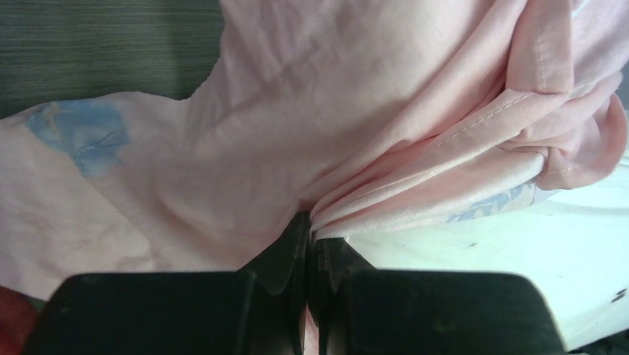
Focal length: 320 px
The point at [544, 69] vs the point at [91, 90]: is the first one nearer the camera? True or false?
true

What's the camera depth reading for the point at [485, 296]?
The point at [485, 296] appears at a camera distance of 1.3 inches.

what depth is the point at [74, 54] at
Relative to the camera, the point at [74, 54] sits at a depth of 10.6 inches.

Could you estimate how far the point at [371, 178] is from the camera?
The distance from the camera to the point at [371, 178] is 5.2 inches.

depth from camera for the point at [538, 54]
The z-distance from the camera to the point at [538, 54] is 4.5 inches.

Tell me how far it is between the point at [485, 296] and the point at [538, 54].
The 3D distance between the point at [485, 296] and the point at [538, 54] comes to 4.7 inches.

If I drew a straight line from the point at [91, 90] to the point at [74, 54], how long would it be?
Between the point at [91, 90] and the point at [74, 54], the distance is 1.2 inches.

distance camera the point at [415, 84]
In camera coordinates, the point at [415, 84] has a depth of 5.2 inches.

